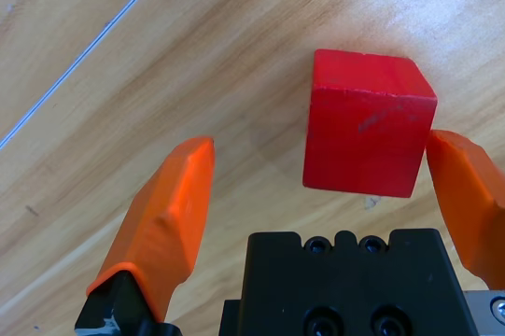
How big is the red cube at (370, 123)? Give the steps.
Real size ≈ 5.4 cm
Opposite edges: (364, 192), (378, 55)
Size in pixels = √((378 - 364)² + (192 - 55)²) = 138 px
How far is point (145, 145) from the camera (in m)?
0.176
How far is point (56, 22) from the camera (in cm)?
15.1
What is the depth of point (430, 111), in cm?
11.5
